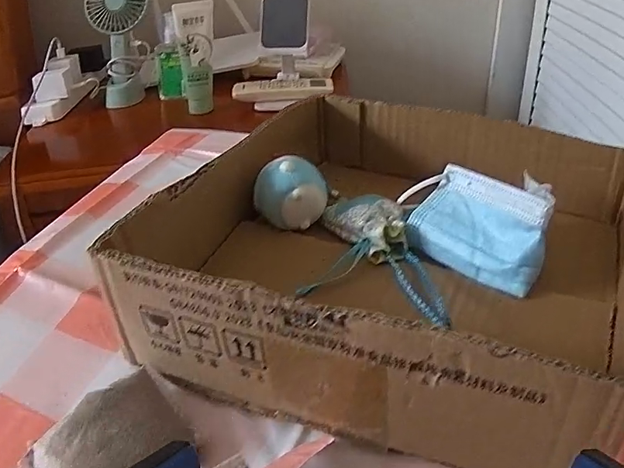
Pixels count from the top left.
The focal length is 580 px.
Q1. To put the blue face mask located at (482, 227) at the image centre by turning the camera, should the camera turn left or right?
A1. right

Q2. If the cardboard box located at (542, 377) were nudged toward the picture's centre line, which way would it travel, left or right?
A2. left

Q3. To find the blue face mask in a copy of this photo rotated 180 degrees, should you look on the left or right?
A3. left

